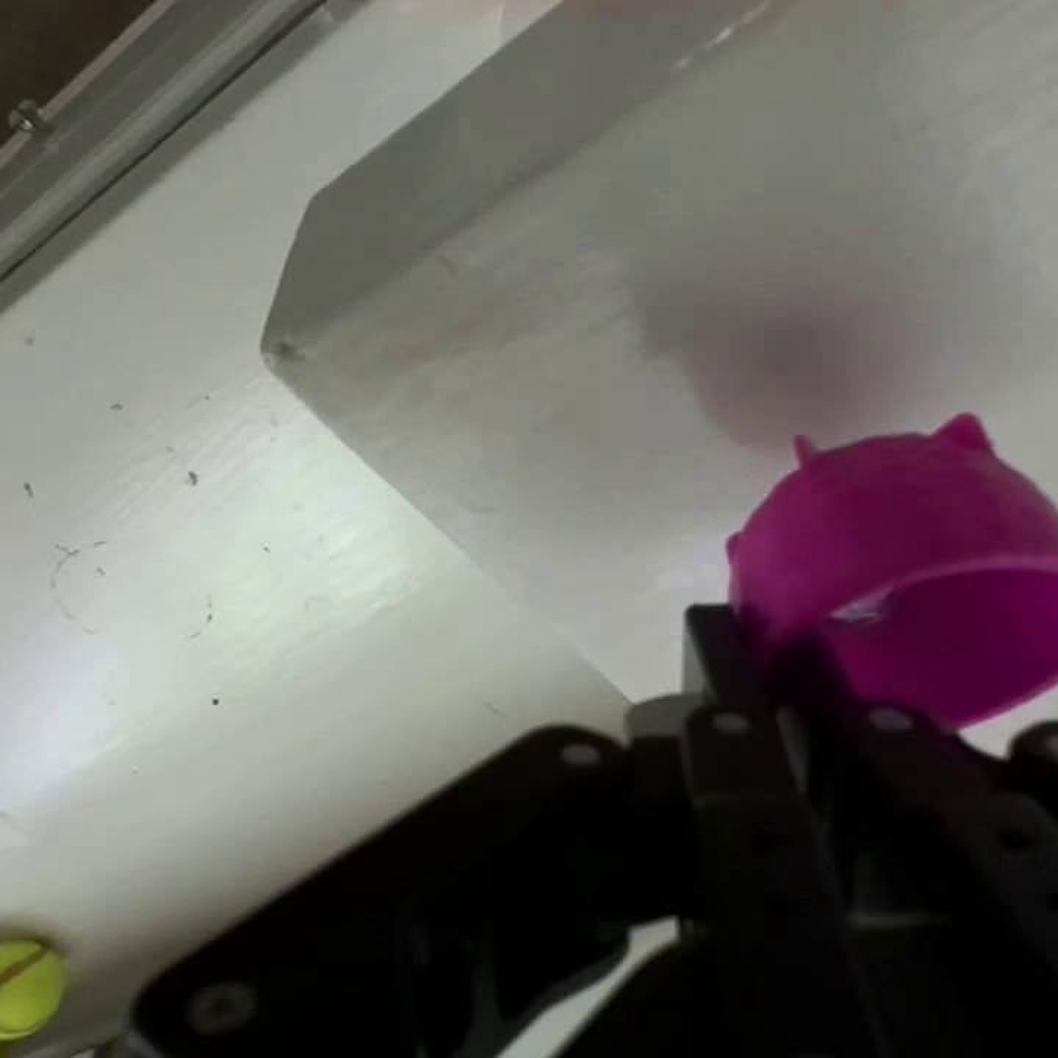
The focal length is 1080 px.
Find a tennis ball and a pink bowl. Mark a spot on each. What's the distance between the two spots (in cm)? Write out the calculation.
Tennis ball: at (12, 989), depth: about 73.8 cm
Pink bowl: at (913, 506), depth: about 15.0 cm
Difference across the image: about 52.7 cm
Depth difference = 73.8 - 15.0 = 58.8 cm
Total distance = sqrt(difference across the image^2 + depth difference^2) = sqrt(52.7^2 + 58.8^2) = 79.0 cm
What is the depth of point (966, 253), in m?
0.17
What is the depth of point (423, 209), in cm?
17.4
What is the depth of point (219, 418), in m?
0.45
